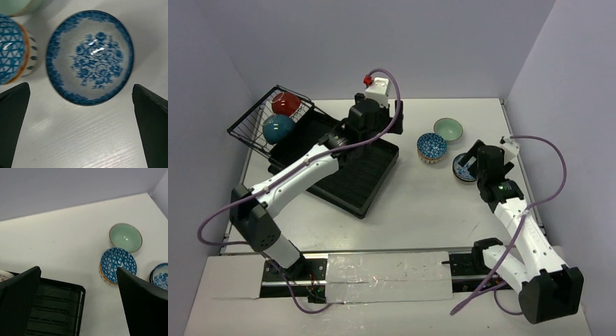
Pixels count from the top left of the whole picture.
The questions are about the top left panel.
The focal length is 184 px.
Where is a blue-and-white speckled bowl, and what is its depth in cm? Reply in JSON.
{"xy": [90, 57], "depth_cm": 27.5}
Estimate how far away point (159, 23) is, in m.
0.28
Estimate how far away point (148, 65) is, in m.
0.28
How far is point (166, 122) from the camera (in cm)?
8.4
